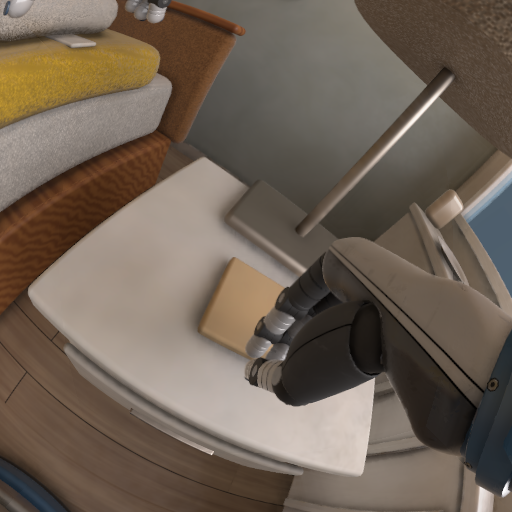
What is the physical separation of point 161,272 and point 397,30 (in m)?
0.495

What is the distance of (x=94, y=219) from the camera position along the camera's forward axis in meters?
0.855

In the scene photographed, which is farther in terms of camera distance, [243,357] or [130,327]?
[243,357]

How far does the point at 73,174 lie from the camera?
0.639m

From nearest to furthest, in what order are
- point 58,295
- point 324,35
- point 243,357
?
point 58,295 < point 243,357 < point 324,35

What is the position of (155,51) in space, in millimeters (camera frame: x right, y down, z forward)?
(-317, -645, 563)

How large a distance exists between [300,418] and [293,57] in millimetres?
1438

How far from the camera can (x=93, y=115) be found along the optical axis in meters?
0.542

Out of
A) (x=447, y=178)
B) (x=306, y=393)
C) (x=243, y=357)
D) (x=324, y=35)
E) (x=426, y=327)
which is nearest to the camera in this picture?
(x=426, y=327)

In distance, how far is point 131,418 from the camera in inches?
23.58

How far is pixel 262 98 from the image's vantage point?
1194 millimetres

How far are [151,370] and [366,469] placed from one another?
65.3 centimetres

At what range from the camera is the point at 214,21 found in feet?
2.092

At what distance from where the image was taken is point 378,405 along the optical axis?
59.9 centimetres

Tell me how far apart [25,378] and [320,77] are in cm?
174.3

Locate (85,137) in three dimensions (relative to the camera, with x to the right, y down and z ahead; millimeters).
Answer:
(-514, -357, 576)

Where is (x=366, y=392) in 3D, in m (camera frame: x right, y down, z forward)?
(0.189, 0.233, 0.357)

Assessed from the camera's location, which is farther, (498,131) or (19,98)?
(19,98)

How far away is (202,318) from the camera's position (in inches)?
11.22

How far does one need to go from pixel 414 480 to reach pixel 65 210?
1.218m

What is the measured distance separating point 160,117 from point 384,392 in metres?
1.297

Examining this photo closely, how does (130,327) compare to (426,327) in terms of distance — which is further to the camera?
(130,327)

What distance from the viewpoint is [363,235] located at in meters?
1.502
